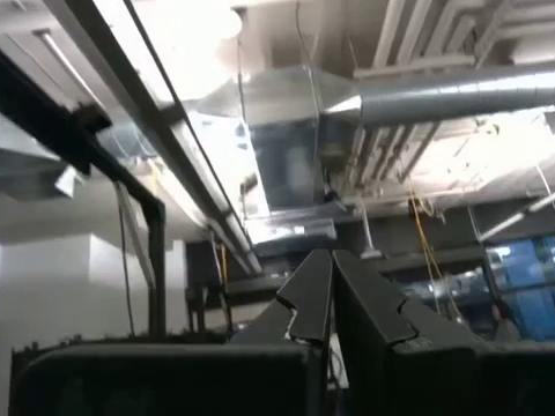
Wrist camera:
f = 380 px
The distance from the camera to the spot at (332, 216) is 4.40 m.
Along the camera's viewing axis, the spot at (253, 103) is 2.13 m out.
A string stretched from the spot at (211, 319) to the spot at (501, 74) would measure 4.52 m.
Looking through the camera, the spot at (368, 121) is about 2.25 m away.
Comparing the spot at (211, 319) with the spot at (375, 126), the object at greater depth is the spot at (211, 319).
In the depth comparison of the spot at (501, 74) and the spot at (5, 60), the closer one is the spot at (5, 60).
